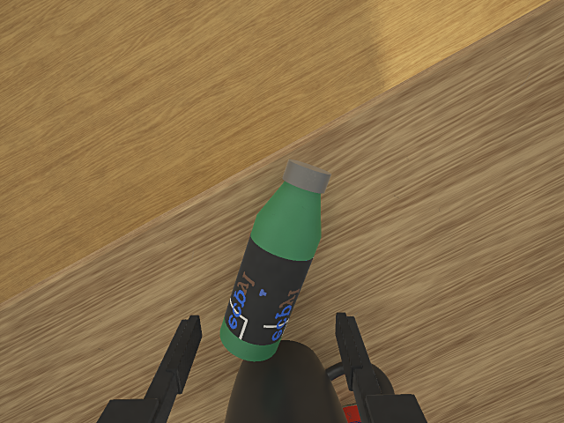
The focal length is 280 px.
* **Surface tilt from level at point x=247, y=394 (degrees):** 85 deg
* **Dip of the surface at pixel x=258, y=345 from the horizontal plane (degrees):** 9 deg
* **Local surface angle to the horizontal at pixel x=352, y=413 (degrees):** 90 deg
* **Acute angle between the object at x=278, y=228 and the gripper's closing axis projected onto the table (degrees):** 70 deg
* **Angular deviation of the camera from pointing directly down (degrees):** 19 deg
